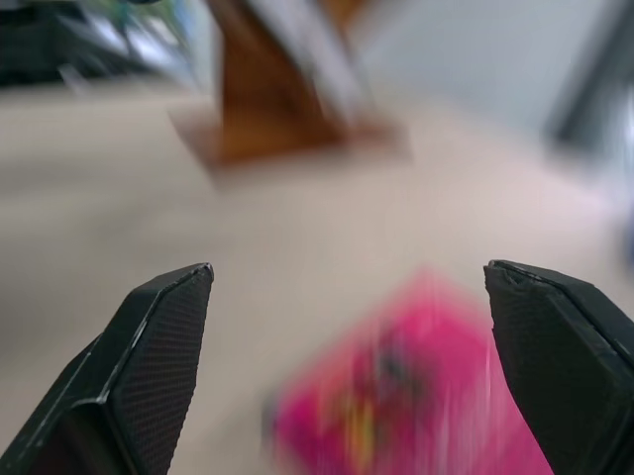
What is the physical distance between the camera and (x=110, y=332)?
0.218 feet

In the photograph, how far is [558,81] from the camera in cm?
83.3

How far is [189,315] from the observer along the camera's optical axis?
8.7 centimetres

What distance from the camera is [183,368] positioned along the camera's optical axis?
81 mm

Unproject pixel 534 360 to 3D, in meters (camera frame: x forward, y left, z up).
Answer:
(0.078, -0.045, -0.025)

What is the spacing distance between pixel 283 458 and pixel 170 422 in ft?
0.49

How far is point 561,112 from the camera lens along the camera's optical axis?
838 mm

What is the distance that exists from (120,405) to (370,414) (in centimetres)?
16.8

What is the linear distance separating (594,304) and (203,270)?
0.275ft

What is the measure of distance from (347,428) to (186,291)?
0.469 feet

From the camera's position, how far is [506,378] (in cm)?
9.0

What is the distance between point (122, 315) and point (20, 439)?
2.3 centimetres

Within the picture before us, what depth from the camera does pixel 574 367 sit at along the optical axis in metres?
0.07

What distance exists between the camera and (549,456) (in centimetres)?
7.3

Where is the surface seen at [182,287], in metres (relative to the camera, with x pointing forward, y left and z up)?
(0.084, 0.028, -0.011)

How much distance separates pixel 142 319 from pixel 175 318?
0.01 meters

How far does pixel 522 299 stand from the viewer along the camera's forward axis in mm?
83

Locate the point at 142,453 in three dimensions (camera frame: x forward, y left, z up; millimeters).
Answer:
(63, 28, -35)
